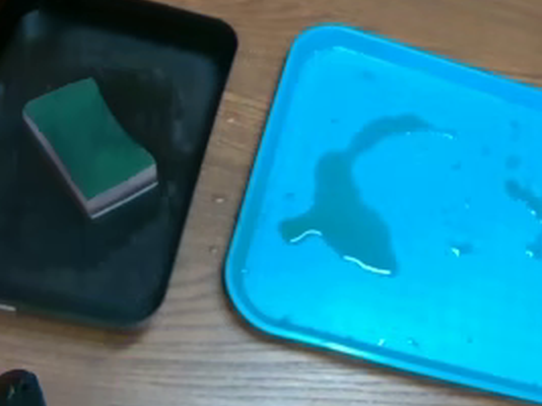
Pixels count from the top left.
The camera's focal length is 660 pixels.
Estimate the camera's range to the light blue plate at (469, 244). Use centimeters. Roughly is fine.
55 cm
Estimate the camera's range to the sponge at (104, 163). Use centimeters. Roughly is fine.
47 cm
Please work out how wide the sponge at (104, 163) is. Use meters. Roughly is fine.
0.05 m
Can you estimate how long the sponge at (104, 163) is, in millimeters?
101 mm
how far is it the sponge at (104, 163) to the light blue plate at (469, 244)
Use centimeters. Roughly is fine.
29 cm
